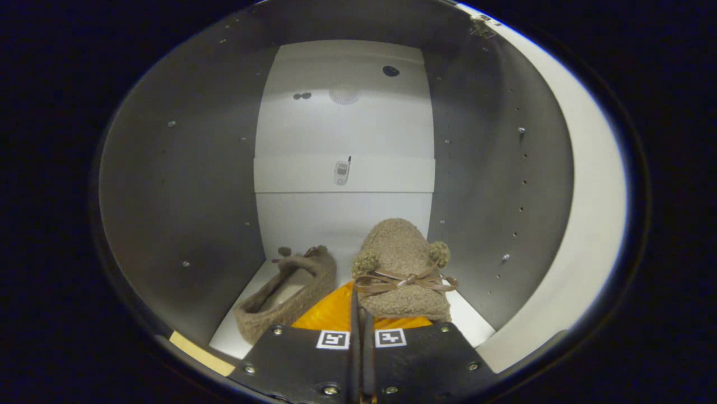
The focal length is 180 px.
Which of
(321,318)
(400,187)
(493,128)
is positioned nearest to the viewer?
(321,318)

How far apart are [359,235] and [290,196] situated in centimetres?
16.6

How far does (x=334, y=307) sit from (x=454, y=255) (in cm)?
25.5

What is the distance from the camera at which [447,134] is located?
0.287 meters

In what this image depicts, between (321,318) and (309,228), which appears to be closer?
(321,318)

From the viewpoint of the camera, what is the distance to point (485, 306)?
0.179 metres

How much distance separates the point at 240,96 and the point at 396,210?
1.280 ft

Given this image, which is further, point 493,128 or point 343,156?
point 343,156

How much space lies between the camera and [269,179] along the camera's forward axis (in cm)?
32.2

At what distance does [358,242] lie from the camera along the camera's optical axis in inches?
14.93

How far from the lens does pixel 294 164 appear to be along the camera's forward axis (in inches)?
12.65

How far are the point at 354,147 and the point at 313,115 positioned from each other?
0.110 meters

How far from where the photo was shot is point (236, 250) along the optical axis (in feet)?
0.788

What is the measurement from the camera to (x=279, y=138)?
0.993 feet

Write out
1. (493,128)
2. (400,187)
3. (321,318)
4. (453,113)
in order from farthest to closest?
(400,187), (453,113), (493,128), (321,318)

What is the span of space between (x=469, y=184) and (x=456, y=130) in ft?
0.367

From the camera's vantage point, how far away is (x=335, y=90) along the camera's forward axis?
288mm

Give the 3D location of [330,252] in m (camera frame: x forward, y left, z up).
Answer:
(0.380, 0.071, -0.105)

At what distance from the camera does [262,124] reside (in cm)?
28.9

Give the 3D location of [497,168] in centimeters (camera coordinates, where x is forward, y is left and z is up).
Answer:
(18.1, -16.9, 6.0)

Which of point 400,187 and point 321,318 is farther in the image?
point 400,187

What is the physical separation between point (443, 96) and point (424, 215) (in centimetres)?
29.1

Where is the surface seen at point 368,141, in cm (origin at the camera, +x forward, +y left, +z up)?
(32.5, -0.9, 14.8)
